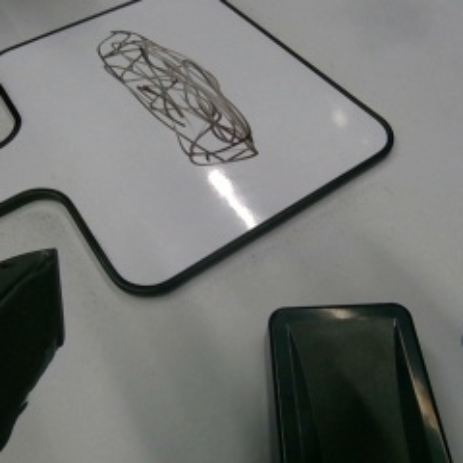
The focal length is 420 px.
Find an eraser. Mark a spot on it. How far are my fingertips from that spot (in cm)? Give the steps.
Where the fingertips would meet: at (252, 255), depth: about 11.2 cm
Eraser: at (357, 384), depth: about 13.0 cm
Ahead = object depth - fingertip depth = 13.0 - 11.2 = 1.8 cm
Right of the fingertips: about 3.4 cm
Down from the fingertips: about 4.1 cm
Straight-line distance = sqrt(ahead^2 + right^2 + down^2) = sqrt(1.8^2 + 3.4^2 + 4.1^2) = 5.6 cm
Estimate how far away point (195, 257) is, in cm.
18.2
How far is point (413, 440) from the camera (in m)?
0.12
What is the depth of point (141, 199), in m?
0.20
